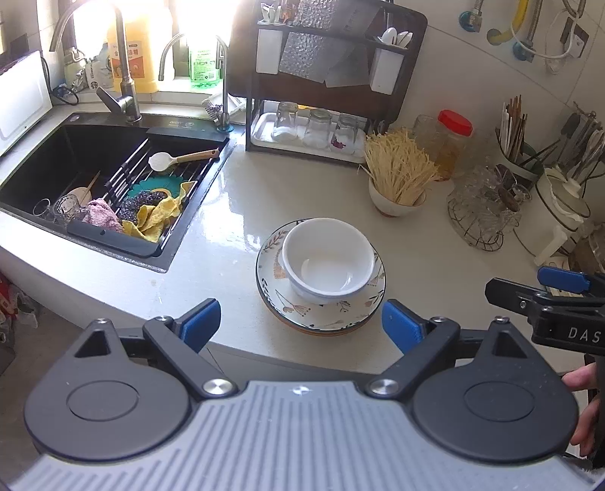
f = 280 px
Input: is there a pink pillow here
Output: nope
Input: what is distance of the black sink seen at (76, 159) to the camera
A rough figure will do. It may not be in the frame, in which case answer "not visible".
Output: It's 74 cm away.
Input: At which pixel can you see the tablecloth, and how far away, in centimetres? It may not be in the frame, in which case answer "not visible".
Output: not visible
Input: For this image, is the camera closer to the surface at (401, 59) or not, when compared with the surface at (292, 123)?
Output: yep
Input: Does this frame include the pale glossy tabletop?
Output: yep
